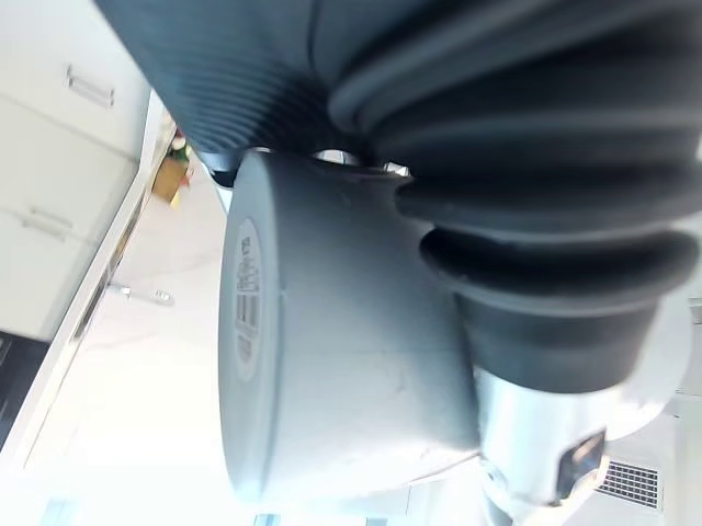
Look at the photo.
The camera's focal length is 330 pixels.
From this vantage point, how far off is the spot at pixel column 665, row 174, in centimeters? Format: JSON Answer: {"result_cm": 4.9}
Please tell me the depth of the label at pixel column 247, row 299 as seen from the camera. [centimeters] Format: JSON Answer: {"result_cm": 7.9}
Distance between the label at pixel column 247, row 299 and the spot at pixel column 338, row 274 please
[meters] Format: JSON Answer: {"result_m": 0.025}
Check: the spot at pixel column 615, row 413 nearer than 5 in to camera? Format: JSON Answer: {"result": true}
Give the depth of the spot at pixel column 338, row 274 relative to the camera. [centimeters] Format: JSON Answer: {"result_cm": 6.9}
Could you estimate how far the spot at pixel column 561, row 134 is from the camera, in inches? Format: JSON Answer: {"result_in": 1.9}
